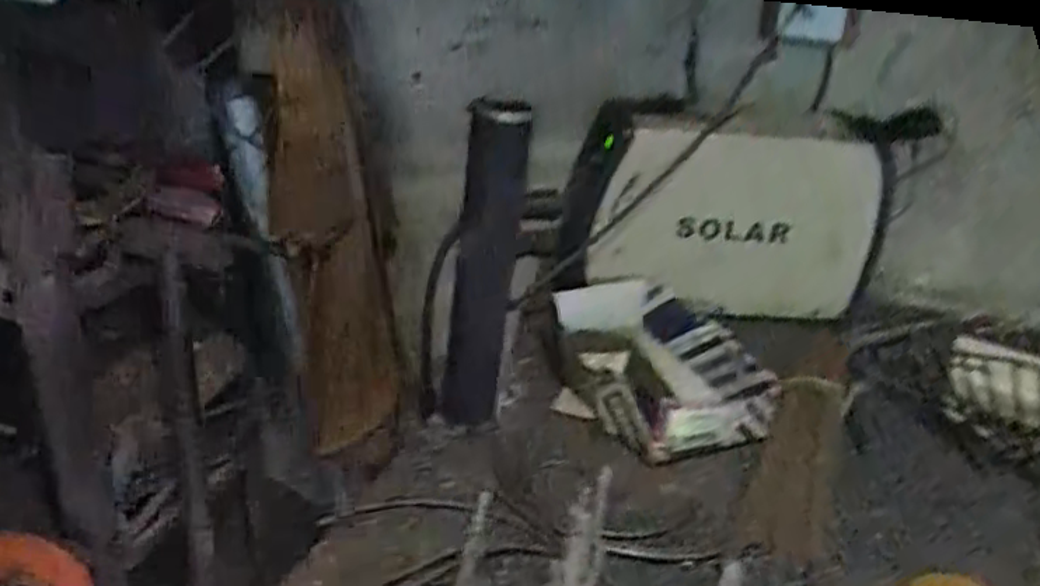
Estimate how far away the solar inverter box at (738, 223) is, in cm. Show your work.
Opposite edges: (564, 193), (874, 238)
Actual size ≈ 37.0 cm
Size in pixels = √((874 − 564)² + (238 − 193)²) = 313 px
Focal length ≈ 830 px
Depth = focal length × actual size ÷ size in pixels = 830 × 37.0 ÷ 313 = 98.1 cm
